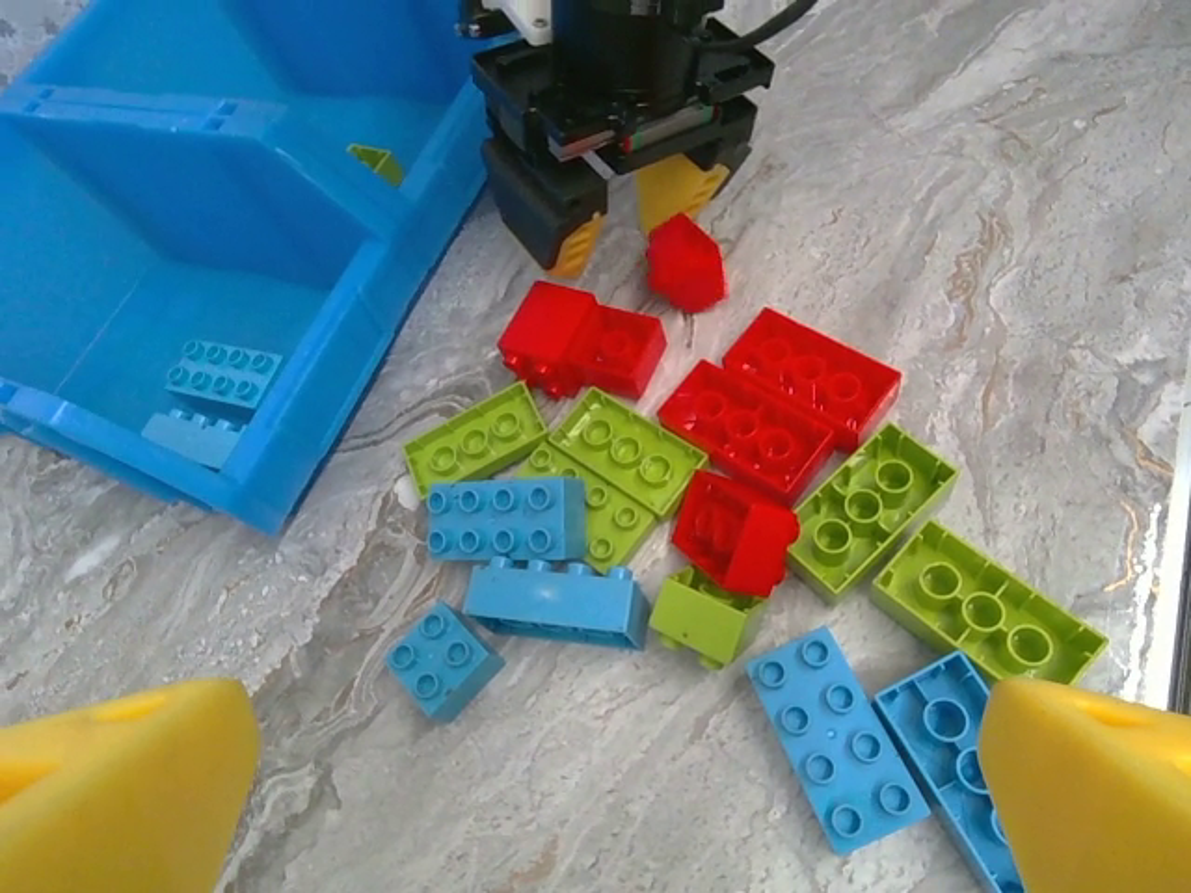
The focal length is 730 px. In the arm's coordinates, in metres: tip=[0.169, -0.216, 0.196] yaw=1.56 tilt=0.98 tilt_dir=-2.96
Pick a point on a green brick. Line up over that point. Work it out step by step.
Green brick: pixel (896, 482)
Where the gripper would land: (758, 805)
Error right in the image ≈ 0.062 m
Error up in the image ≈ 0.107 m
Image right, in the arm's axes = (cos(yaw), sin(yaw)) = (cos(1.56), sin(1.56)) = (0.011, 1.000)
Image up, in the arm's axes = (-sin(yaw), cos(yaw)) = (-1.000, 0.011)
Move = error right × image right + error up × image up = 0.062 × (0.011, 1.000) + 0.107 × (-1.000, 0.011) = (-0.106, 0.063) m
New position = tip + move = (0.169, -0.216) + (-0.106, 0.063) = (0.063, -0.153) m
Length of the move = √((-0.106)² + 0.063²) = 0.123 m
Lined up before the move (within 0.02 m)? 0.123 ≥ 0.02, so no
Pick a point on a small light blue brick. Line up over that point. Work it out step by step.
Small light blue brick: pixel (531, 519)
Where the gripper would land: (758, 805)
Error right in the image ≈ -0.073 m
Error up in the image ≈ 0.098 m
Image right, in the arm's axes = (cos(yaw), sin(yaw)) = (cos(1.56), sin(1.56)) = (0.011, 1.000)
Image up, in the arm's axes = (-sin(yaw), cos(yaw)) = (-1.000, 0.011)
Move = error right × image right + error up × image up = -0.073 × (0.011, 1.000) + 0.098 × (-1.000, 0.011) = (-0.099, -0.072) m
New position = tip + move = (0.169, -0.216) + (-0.099, -0.072) = (0.070, -0.288) m
Length of the move = √((-0.099)² + (-0.072)²) = 0.122 m
Lined up before the move (within 0.02 m)? 0.122 ≥ 0.02, so no
